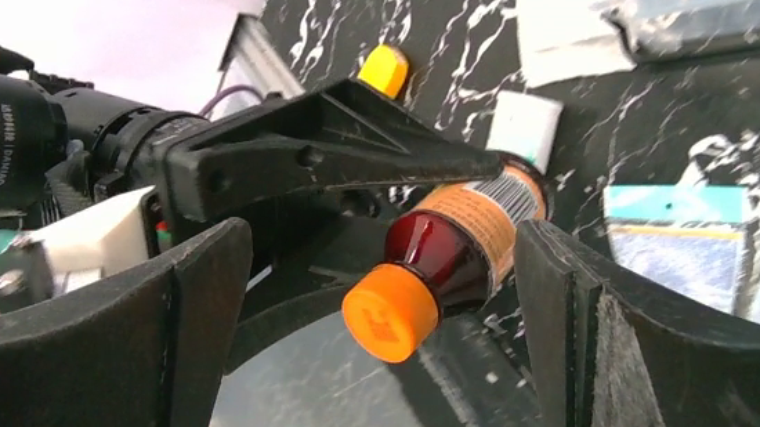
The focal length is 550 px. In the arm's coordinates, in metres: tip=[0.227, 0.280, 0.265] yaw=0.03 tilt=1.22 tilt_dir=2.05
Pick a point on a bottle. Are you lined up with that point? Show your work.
Bottle: pixel (473, 238)
Going straight down, the gripper lands at: (708, 231)
Gap right in the image: about -0.009 m
Gap up in the image: about -0.003 m
Image right, in the arm's axes = (cos(yaw), sin(yaw)) = (cos(0.03), sin(0.03)) = (1.000, 0.030)
Image up, in the arm's axes = (-sin(yaw), cos(yaw)) = (-0.030, 1.000)
Move = gap right * image right + gap up * image up = -0.009 * (1.000, 0.030) + (-0.003) * (-0.030, 1.000) = (-0.009, -0.003) m
New position = tip + move = (0.227, 0.280) + (-0.009, -0.003) = (0.218, 0.277) m
Distance to move = sqrt((-0.009)^2 + (-0.003)^2) = 0.009 m
Lined up (within 0.02 m)? 0.009 < 0.02, so yes
